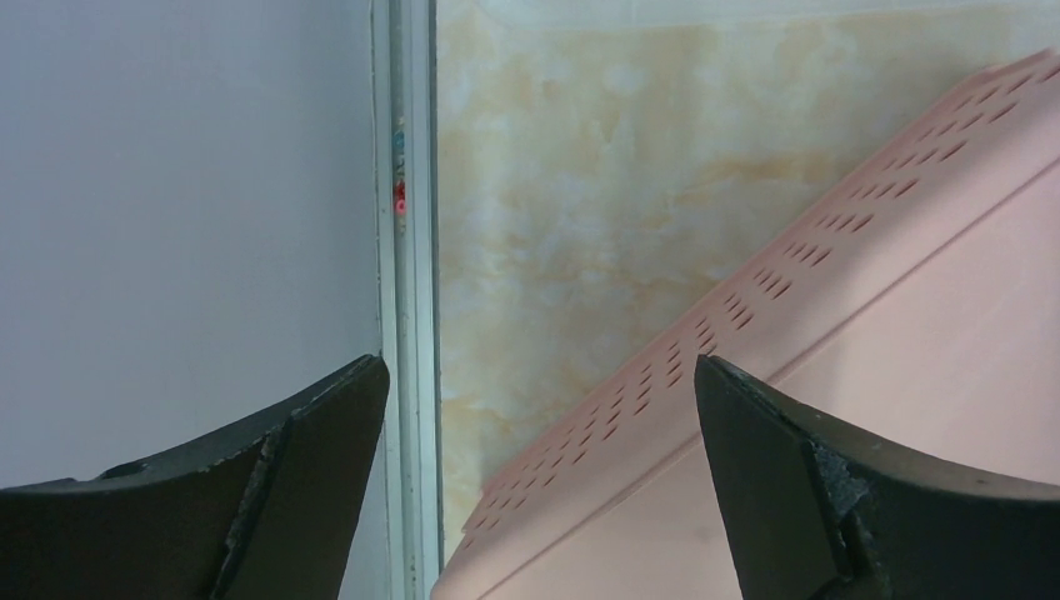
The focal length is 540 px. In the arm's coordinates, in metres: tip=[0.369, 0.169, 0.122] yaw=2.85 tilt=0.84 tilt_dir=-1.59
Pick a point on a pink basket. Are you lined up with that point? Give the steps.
Pink basket: pixel (889, 313)
Spot straight below the gripper: (602, 327)
Gap right in the image ≈ 0.091 m
Gap up in the image ≈ 0.017 m
Image right, in the arm's axes = (cos(yaw), sin(yaw)) = (cos(2.85), sin(2.85)) = (-0.958, 0.287)
Image up, in the arm's axes = (-sin(yaw), cos(yaw)) = (-0.287, -0.958)
Move = gap right × image right + gap up × image up = 0.091 × (-0.958, 0.287) + 0.017 × (-0.287, -0.958) = (-0.092, 0.010) m
New position = tip + move = (0.369, 0.169) + (-0.092, 0.010) = (0.277, 0.179) m
Length of the move = √((-0.092)² + 0.010²) = 0.093 m
Lined up (within 0.02 m)? 0.093 ≥ 0.02, so no
